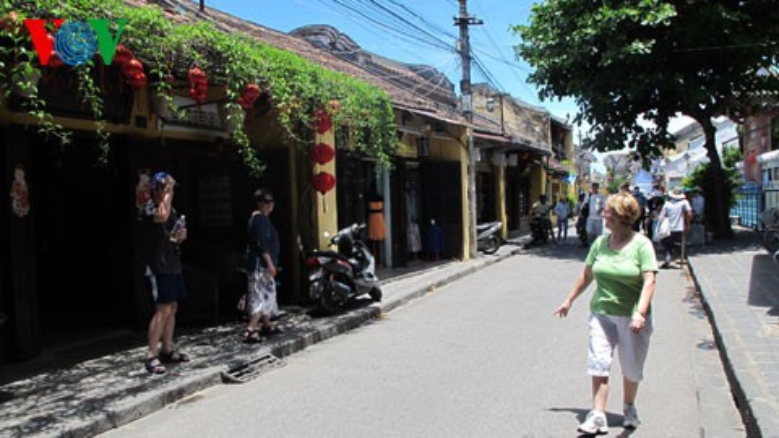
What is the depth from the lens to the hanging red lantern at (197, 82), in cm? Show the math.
Edges: (198, 66), (198, 103)
Real size across the view ≈ 36.3 cm
Size in pixels = 103 - 66 = 37 px
Focal length ≈ 690 px
Distance from the camera = focal length · real size / size in pixels = 690 · 36.3 / 37 = 676.9 cm
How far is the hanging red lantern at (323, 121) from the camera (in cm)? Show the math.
Edges: (322, 109), (322, 134)
Real size across the view ≈ 33.9 cm
Size in pixels = 134 - 109 = 25 px
Distance from the camera = focal length · real size / size in pixels = 690 · 33.9 / 25 = 935.6 cm
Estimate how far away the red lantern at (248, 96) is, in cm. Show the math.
Edges: (257, 84), (242, 107)
Real size across the view ≈ 29.5 cm
Size in pixels = √((257 - 242)² + (107 - 84)²) = 27 px
Distance from the camera = focal length · real size / size in pixels = 690 · 29.5 / 27 = 753.9 cm
